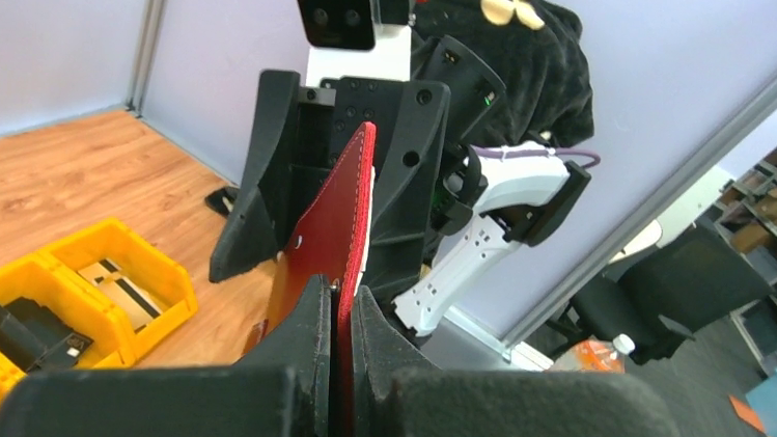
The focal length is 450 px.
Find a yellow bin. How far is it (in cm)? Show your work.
Position in the image: (108, 241)
Endpoints: (84, 230), (173, 328)
Span in pixels = √((173 - 84)² + (328 - 230)²) = 132 px
True span ≈ 18.4 cm
Distance from the camera = focal length × true span / span in pixels = 450 × 18.4 / 132 = 62.7 cm
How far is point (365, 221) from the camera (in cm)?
13.0
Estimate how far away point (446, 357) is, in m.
0.873
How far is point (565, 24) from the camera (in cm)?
63.6
